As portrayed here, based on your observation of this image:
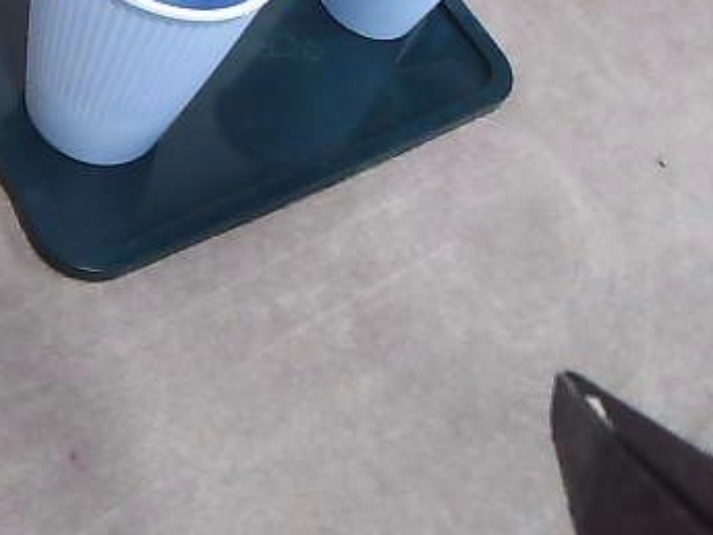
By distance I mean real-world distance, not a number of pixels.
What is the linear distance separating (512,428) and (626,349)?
8.0 cm

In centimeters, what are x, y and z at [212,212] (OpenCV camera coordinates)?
(-5.9, -2.2, 37.9)

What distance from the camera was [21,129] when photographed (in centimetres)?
35.6

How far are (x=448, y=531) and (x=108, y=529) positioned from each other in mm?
129

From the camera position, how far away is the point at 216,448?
13.48 inches

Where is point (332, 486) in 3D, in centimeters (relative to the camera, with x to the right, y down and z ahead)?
(-0.9, 8.0, 35.6)

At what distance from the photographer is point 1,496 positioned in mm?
303

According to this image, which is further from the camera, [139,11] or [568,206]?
[568,206]

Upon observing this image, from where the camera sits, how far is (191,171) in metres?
0.385

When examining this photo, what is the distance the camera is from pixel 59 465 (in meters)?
0.315

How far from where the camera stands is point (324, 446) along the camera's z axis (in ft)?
1.187

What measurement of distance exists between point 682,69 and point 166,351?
37.3 cm

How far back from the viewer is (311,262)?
395mm

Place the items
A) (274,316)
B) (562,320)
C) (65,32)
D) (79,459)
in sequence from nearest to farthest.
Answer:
(65,32) < (79,459) < (274,316) < (562,320)

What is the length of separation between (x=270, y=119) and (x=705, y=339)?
0.235 meters

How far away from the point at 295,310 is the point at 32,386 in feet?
0.355

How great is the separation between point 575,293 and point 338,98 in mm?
143

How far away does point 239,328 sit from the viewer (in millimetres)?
367

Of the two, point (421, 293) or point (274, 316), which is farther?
point (421, 293)

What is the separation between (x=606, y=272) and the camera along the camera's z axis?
1.529 ft

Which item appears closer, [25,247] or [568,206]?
[25,247]

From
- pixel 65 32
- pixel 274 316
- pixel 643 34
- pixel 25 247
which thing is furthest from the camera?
pixel 643 34

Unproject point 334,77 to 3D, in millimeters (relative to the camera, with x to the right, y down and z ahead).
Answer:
(-10, -90, 443)
